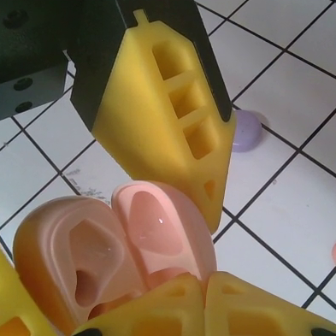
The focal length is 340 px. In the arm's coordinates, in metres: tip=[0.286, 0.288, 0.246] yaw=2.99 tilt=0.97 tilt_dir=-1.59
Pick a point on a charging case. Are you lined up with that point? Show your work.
Charging case: at (95, 250)
Spot straight below the gripper: (255, 331)
Error right in the image: about -0.025 m
Error up in the image: about 0.008 m
Image right, in the arm's axes = (cos(yaw), sin(yaw)) = (cos(2.99), sin(2.99)) = (-0.989, 0.151)
Image up, in the arm's axes = (-sin(yaw), cos(yaw)) = (-0.151, -0.989)
Move = error right * image right + error up * image up = -0.025 * (-0.989, 0.151) + 0.008 * (-0.151, -0.989) = (0.024, -0.012) m
New position = tip + move = (0.286, 0.288) + (0.024, -0.012) = (0.310, 0.276) m
Length of the move = sqrt(0.024^2 + (-0.012)^2) = 0.027 m
Lined up (within 0.02 m)? 0.027 >= 0.02, so no
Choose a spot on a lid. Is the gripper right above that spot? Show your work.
Lid: at (159, 225)
Spot straight below the gripper: (255, 331)
Error right in the image: about -0.008 m
Error up in the image: about 0.014 m
Image right, in the arm's axes = (cos(yaw), sin(yaw)) = (cos(2.99), sin(2.99)) = (-0.989, 0.151)
Image up, in the arm's axes = (-sin(yaw), cos(yaw)) = (-0.151, -0.989)
Move = error right * image right + error up * image up = -0.008 * (-0.989, 0.151) + 0.014 * (-0.151, -0.989) = (0.006, -0.015) m
New position = tip + move = (0.286, 0.288) + (0.006, -0.015) = (0.292, 0.273) m
Length of the move = sqrt(0.006^2 + (-0.015)^2) = 0.016 m
Lined up (within 0.02 m)? 0.016 < 0.02, so yes
